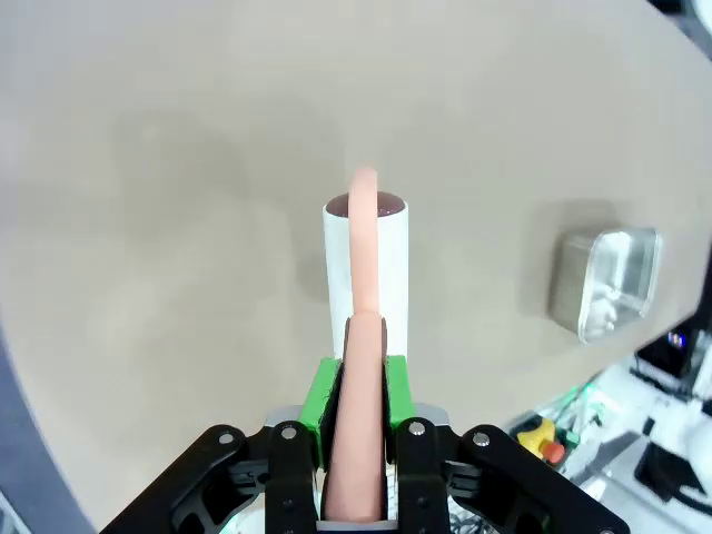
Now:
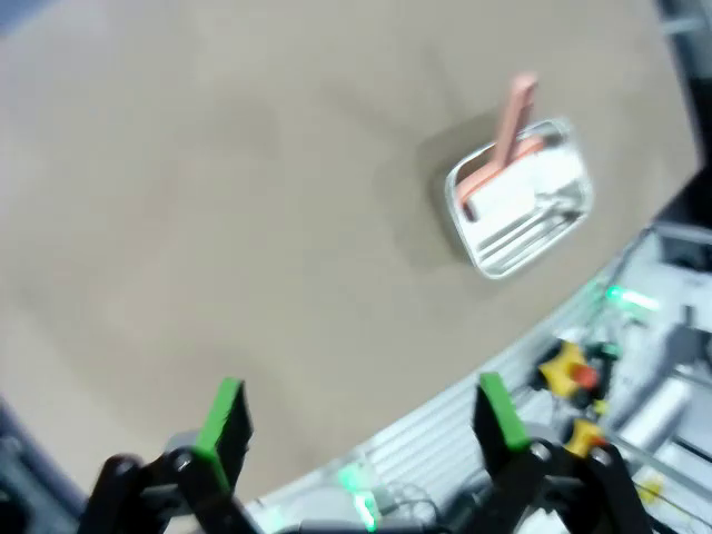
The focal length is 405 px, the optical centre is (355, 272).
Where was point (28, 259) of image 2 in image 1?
[148, 105]
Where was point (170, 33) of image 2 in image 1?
out of view
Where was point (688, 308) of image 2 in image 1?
[650, 421]
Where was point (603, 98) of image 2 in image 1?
[667, 225]
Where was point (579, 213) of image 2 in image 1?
[639, 311]
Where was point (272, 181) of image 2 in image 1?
[463, 173]
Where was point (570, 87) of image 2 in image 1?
[655, 207]
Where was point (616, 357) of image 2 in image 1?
[576, 446]
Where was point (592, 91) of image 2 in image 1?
[664, 217]
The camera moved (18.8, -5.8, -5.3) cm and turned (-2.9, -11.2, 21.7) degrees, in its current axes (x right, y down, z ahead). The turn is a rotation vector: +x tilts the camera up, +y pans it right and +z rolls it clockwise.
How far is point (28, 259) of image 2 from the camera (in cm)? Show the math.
In image 1: (148, 105)
Lens distortion: too large to triangulate
Estimated depth ≈ 29.2 cm
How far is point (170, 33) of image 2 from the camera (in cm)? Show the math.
In image 1: out of view, so can't triangulate
Estimated depth ≈ 30.2 cm
